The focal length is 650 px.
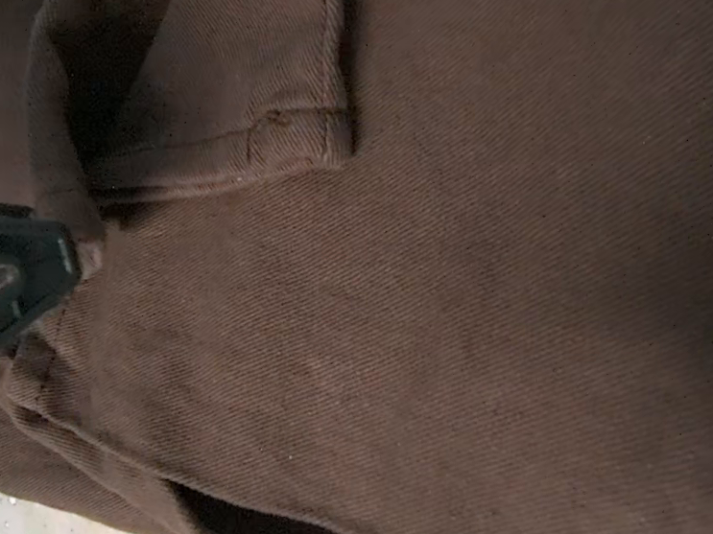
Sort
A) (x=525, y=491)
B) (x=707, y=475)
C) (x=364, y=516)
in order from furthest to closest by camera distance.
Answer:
1. (x=364, y=516)
2. (x=525, y=491)
3. (x=707, y=475)

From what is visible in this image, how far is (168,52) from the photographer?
19.4 centimetres

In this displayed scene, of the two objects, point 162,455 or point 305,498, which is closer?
point 305,498

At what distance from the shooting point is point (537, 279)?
0.477 feet

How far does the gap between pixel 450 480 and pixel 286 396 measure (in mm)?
51

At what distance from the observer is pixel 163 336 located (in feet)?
0.678

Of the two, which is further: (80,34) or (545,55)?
(80,34)

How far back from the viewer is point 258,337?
0.187m

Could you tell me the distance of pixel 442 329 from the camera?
0.158 meters

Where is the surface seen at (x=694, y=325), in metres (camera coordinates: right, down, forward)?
(0.068, 0.011, 0.130)

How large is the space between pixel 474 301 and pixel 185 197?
0.311 feet

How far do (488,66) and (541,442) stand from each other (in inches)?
3.17

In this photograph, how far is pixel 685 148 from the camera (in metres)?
0.129

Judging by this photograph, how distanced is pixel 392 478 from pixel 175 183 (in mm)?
101

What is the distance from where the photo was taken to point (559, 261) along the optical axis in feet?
0.469

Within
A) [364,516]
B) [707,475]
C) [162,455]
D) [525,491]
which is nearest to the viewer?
[707,475]

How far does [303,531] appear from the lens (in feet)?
0.636

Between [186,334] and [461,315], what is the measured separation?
91mm

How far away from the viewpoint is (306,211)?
0.176 m

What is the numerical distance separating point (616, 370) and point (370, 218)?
67 millimetres

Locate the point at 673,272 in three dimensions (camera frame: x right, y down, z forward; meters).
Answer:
(0.065, 0.001, 0.132)

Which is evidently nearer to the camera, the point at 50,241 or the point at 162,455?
the point at 50,241

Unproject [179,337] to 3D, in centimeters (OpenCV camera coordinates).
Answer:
(-5.5, 2.1, 20.3)
